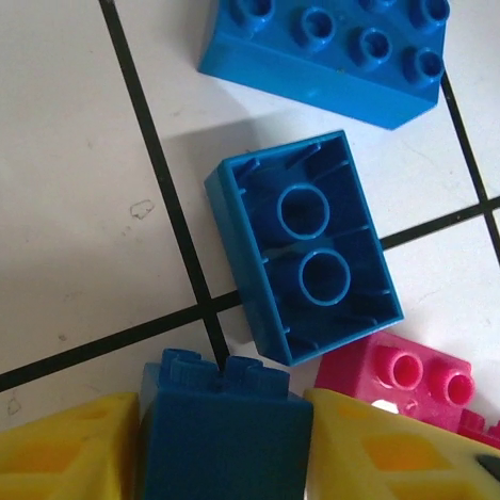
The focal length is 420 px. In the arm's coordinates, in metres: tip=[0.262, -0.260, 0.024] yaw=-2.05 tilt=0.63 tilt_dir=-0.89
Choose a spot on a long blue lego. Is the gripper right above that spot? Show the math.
Long blue lego: at (331, 48)
Going straight down, the gripper lands at: (217, 411)
Error right in the image ≈ 0.029 m
Error up in the image ≈ 0.088 m
Image right, in the arm's axes = (cos(yaw), sin(yaw)) = (cos(-2.05), sin(-2.05)) = (-0.461, -0.887)
Image up, in the arm's axes = (-sin(yaw), cos(yaw)) = (0.887, -0.461)
Move = error right × image right + error up × image up = 0.029 × (-0.461, -0.887) + 0.088 × (0.887, -0.461) = (0.065, -0.066) m
New position = tip + move = (0.262, -0.260) + (0.065, -0.066) = (0.327, -0.326) m
Distance to move = √(0.065² + (-0.066)²) = 0.093 m
Lined up (within 0.02 m)? 0.093 ≥ 0.02, so no
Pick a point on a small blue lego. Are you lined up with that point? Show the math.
Small blue lego: at (224, 437)
Going straight down, the gripper lands at: (217, 411)
Error right in the image ≈ -0.004 m
Error up in the image ≈ 0.000 m
Image right, in the arm's axes = (cos(yaw), sin(yaw)) = (cos(-2.05), sin(-2.05)) = (-0.461, -0.887)
Image up, in the arm's axes = (-sin(yaw), cos(yaw)) = (0.887, -0.461)
Move = error right × image right + error up × image up = -0.004 × (-0.461, -0.887) + 0.000 × (0.887, -0.461) = (0.002, 0.004) m
New position = tip + move = (0.262, -0.260) + (0.002, 0.004) = (0.264, -0.256) m
Distance to move = √(0.002² + 0.004²) = 0.004 m
Lined up (within 0.02 m)? 0.004 < 0.02, so yes
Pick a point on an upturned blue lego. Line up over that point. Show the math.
Upturned blue lego: at (304, 245)
Going straight down, the gripper lands at: (217, 411)
Error right in the image ≈ 0.022 m
Error up in the image ≈ 0.038 m
Image right, in the arm's axes = (cos(yaw), sin(yaw)) = (cos(-2.05), sin(-2.05)) = (-0.461, -0.887)
Image up, in the arm's axes = (-sin(yaw), cos(yaw)) = (0.887, -0.461)
Move = error right × image right + error up × image up = 0.022 × (-0.461, -0.887) + 0.038 × (0.887, -0.461) = (0.024, -0.037) m
New position = tip + move = (0.262, -0.260) + (0.024, -0.037) = (0.286, -0.297) m
Distance to move = √(0.024² + (-0.037)²) = 0.044 m
Lined up before moving (within 0.02 m)? 0.044 ≥ 0.02, so no
